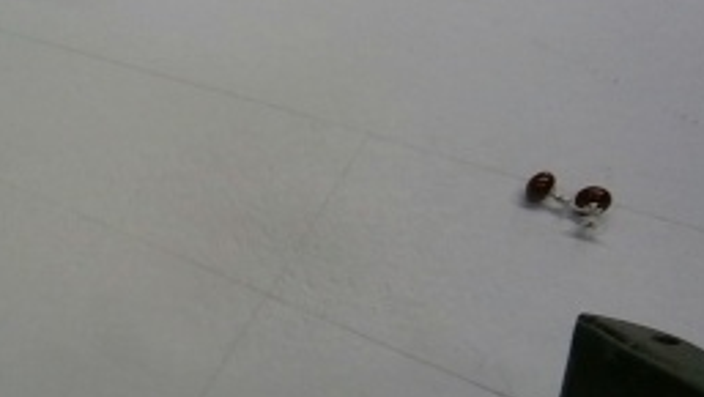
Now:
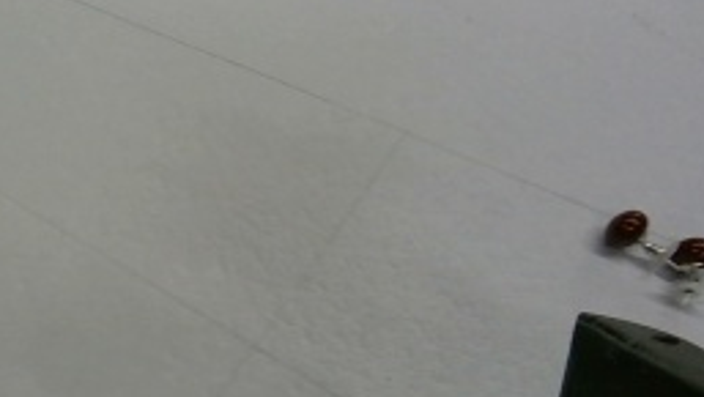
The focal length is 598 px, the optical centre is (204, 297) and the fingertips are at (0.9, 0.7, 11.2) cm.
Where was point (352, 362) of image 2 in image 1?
[344, 299]
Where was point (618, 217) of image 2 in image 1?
[533, 178]
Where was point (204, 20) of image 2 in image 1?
[201, 64]
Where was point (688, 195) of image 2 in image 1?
[584, 161]
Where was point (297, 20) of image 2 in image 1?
[276, 59]
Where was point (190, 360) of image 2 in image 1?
[217, 309]
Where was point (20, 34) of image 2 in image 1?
[52, 84]
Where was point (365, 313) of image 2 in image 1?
[351, 264]
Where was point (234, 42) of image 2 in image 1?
[227, 78]
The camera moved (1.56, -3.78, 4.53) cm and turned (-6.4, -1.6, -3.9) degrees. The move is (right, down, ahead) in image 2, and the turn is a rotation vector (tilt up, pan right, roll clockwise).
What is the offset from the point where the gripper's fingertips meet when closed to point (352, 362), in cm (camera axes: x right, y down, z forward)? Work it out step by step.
Same point in image 1: (344, 299)
Lens distortion: small
With the camera's turn undone = (344, 299) rotated by (6.4, 1.6, 3.9) degrees = (364, 242)
Disparity in y = 242 - 362 = -120 px
Pixels from centre = 242 - 297 = -55 px
Depth = (focal length * move down - pixels from centre * move ahead) / disparity = (598 * (-3.78) - (-55) * 4.53) / (-120) = (-2260.44 - (-249.15)) / (-120) = -2011.29 / (-120) = 16.8 cm
Right of the camera = (x - centre x) * depth / focal length = (352 - 204) * 16.8 / 598 = 4.2 cm
Down from the camera = (y - centre y) * depth / focal length = (362 - 297) * 16.8 / 598 = 1.8 cm
Offset = (right, down, depth) - fingertips = (4.2, 1.8, 16.8) - (0.9, 0.7, 11.2) = (3.3, 1.1, 5.6) cm
Between the fingers? no
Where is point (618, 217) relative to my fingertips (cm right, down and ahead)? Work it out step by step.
Same point in image 1: (533, 178)
Lens distortion: small
With the camera's turn undone = (533, 178) rotated by (6.4, 1.6, 3.9) degrees = (575, 129)
Disparity in y = 129 - 217 = -88 px
Pixels from centre = 129 - 297 = -168 px
Depth = (focal length * move down - pixels from centre * move ahead) / disparity = (598 * (-3.78) - (-168) * 4.53) / (-88) = (-2260.44 - (-761.04)) / (-88) = -1499.4 / (-88) = 17.0 cm
Right of the camera = (x - centre x) * depth / focal length = (618 - 204) * 17.0 / 598 = 11.8 cm
Down from the camera = (y - centre y) * depth / focal length = (217 - 297) * 17.0 / 598 = -2.3 cm
Offset = (right, down, depth) - fingertips = (11.8, -2.3, 17.0) - (0.9, 0.7, 11.2) = (10.9, -3.0, 5.8) cm
Between the fingers? no
